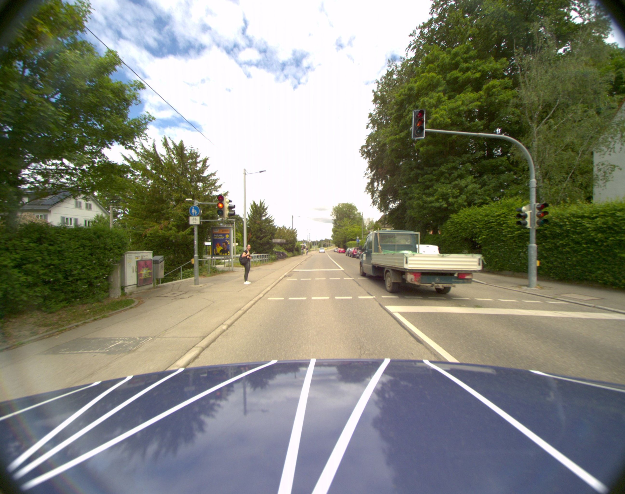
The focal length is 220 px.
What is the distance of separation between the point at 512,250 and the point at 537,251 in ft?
3.47

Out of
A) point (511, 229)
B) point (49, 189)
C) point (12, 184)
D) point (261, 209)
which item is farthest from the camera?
point (261, 209)

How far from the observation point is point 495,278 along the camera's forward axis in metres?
4.70

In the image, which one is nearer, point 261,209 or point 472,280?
point 472,280

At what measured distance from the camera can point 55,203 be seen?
17.3 ft

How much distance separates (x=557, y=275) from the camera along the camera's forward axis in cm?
882

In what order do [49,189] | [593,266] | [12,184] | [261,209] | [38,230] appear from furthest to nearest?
[261,209] > [593,266] > [49,189] > [38,230] > [12,184]

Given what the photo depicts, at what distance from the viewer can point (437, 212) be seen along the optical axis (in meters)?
15.3

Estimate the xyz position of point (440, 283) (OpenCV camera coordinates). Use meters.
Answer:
(2.76, 0.74, 4.75)

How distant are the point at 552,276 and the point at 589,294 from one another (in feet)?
5.94

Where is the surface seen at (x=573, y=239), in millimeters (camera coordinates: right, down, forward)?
(9535, -349, 8066)

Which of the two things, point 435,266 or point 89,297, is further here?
point 89,297

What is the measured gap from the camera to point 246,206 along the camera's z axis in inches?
824

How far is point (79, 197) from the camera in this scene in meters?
5.61

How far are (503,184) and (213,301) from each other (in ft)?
59.3

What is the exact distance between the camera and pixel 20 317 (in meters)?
4.57

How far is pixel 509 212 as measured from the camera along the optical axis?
1100cm

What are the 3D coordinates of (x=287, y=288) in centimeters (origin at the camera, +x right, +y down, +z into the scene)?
(-108, 164, 918)

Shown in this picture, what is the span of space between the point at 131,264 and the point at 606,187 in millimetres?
22942

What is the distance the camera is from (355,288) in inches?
348

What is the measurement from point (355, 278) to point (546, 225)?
759 centimetres

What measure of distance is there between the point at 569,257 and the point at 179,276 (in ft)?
56.3

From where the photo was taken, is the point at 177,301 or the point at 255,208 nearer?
the point at 177,301
